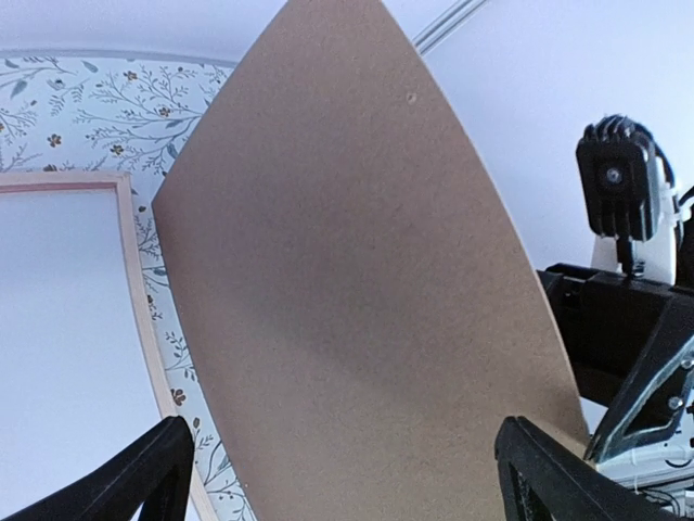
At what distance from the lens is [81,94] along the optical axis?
33.0 cm

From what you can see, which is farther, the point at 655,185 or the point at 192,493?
the point at 192,493

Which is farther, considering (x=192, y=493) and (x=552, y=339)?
(x=192, y=493)

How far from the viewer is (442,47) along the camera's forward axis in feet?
2.186

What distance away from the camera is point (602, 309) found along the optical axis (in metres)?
0.153

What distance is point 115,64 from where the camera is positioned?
0.374 metres

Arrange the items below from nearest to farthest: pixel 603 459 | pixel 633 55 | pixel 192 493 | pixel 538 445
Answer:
pixel 538 445 < pixel 603 459 < pixel 192 493 < pixel 633 55

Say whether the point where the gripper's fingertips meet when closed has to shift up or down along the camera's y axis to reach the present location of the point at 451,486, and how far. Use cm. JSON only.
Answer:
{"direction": "down", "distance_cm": 6.3}

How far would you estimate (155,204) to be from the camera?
0.343 m

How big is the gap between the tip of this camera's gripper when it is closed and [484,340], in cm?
7.7

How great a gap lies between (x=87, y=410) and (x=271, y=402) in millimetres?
163

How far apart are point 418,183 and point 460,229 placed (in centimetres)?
2.8

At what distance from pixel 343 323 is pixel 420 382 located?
0.052 meters

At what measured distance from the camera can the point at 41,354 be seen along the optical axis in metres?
0.227

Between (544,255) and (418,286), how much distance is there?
54.7 centimetres

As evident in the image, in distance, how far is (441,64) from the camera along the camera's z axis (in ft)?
2.219

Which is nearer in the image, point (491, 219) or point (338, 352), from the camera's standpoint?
point (491, 219)

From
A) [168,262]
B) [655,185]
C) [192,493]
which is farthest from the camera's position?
[168,262]

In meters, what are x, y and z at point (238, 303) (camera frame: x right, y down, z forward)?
(-0.076, 0.035, 0.257)

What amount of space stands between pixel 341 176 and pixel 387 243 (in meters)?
0.044

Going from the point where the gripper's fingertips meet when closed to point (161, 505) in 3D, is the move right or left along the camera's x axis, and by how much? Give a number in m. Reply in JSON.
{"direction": "left", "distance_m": 0.049}

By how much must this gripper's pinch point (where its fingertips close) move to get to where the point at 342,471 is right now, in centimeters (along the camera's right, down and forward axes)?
(-0.1, 8.3, 11.0)

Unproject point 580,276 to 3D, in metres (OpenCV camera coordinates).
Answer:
(0.133, 0.012, 0.178)

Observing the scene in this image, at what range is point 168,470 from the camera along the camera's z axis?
78mm

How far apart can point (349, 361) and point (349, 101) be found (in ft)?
0.446

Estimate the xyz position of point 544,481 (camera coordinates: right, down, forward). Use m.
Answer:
(0.047, 0.052, 0.066)

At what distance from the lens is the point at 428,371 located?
160mm
